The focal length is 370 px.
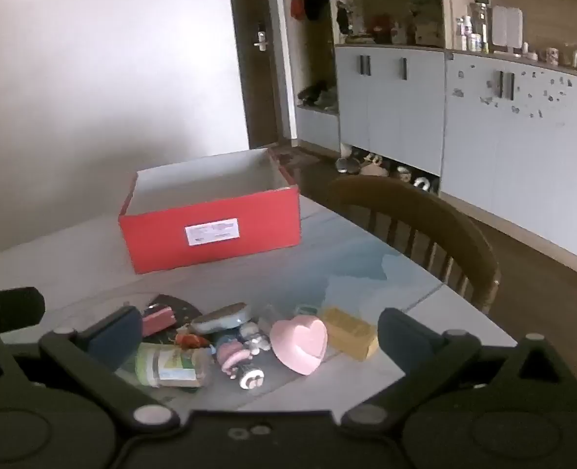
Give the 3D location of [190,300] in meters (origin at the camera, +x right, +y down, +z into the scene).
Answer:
(-0.136, 0.093, 0.486)

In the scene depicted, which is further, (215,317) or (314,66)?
(314,66)

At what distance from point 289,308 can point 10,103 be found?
3.996 feet

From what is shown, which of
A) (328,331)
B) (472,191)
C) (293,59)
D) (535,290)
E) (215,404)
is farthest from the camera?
(293,59)

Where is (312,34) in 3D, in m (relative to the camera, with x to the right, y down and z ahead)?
(0.241, -1.781, 2.894)

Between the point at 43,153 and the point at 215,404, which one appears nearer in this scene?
the point at 215,404

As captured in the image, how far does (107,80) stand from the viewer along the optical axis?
3.672ft

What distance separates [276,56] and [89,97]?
7.406 feet

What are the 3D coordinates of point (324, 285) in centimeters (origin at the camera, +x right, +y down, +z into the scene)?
(5.0, 6.9, 49.5)

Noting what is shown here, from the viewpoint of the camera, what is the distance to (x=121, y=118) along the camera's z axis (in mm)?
1211

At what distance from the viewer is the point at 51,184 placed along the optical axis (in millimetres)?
1149

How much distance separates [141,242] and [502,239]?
74.88 inches

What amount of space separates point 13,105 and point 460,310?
4.616ft

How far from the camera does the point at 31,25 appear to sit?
2.833 ft

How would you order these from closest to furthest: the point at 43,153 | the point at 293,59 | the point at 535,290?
the point at 43,153 → the point at 535,290 → the point at 293,59

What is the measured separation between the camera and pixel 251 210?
53.0 cm

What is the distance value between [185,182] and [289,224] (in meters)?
0.26

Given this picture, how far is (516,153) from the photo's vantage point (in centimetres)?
157.5

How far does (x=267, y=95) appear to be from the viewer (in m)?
3.18

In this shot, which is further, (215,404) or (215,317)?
(215,317)

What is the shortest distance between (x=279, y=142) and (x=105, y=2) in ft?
8.21

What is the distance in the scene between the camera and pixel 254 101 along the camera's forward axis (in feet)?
10.22

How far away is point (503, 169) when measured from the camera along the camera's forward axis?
66.34 inches
